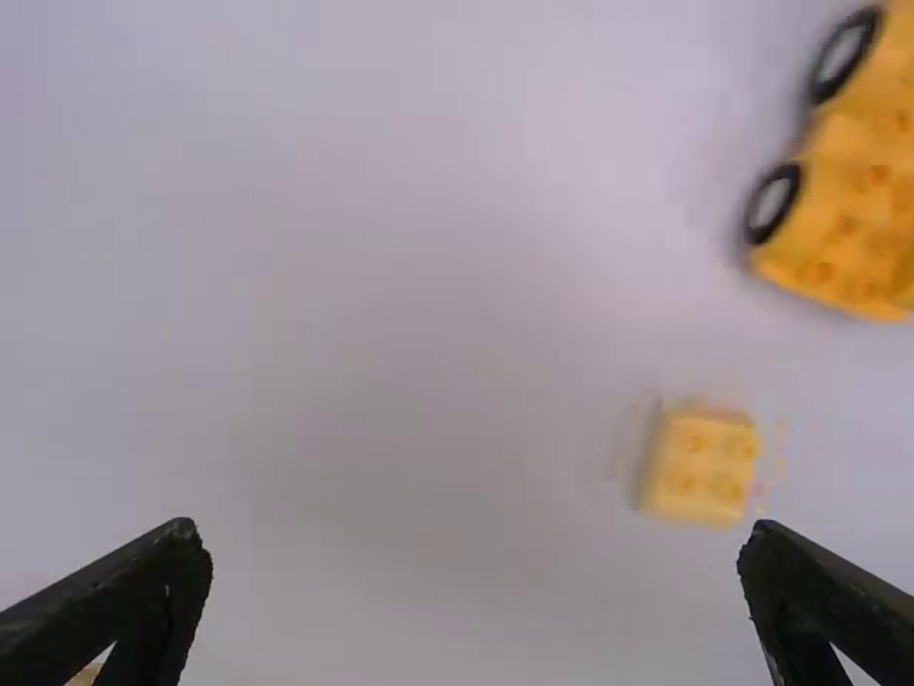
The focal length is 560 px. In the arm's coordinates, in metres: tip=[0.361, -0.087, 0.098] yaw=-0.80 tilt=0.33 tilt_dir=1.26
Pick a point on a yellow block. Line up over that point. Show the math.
Yellow block: pixel (699, 465)
Going straight down, the gripper lands at: (522, 381)
Error right in the image ≈ 0.066 m
Error up in the image ≈ -0.027 m
Image right, in the arm's axes = (cos(yaw), sin(yaw)) = (cos(-0.80), sin(-0.80)) = (0.697, -0.717)
Image up, in the arm's axes = (-sin(yaw), cos(yaw)) = (0.717, 0.697)
Move = error right · image right + error up · image up = 0.066 · (0.697, -0.717) + (-0.027) · (0.717, 0.697) = (0.027, -0.066) m
Target = tip + move = (0.361, -0.087) + (0.027, -0.066) = (0.388, -0.153) m
Distance to move = √(0.027² + (-0.066)²) = 0.071 m
Already lined up (within 0.02 m)? 0.071 ≥ 0.02, so no
